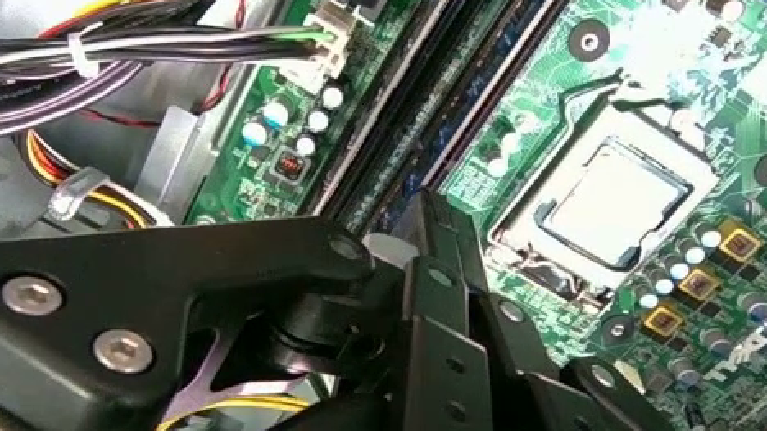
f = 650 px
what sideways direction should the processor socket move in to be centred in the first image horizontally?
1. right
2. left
2
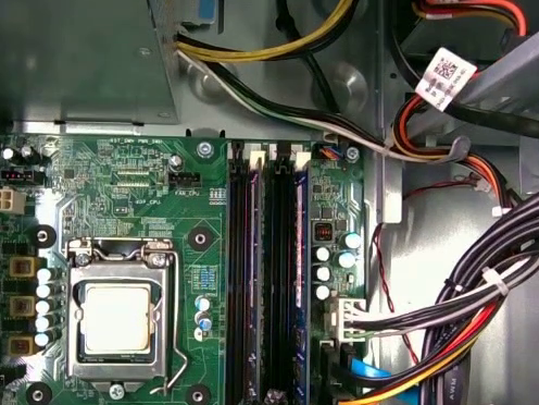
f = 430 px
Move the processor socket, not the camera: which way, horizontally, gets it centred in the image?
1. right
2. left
1
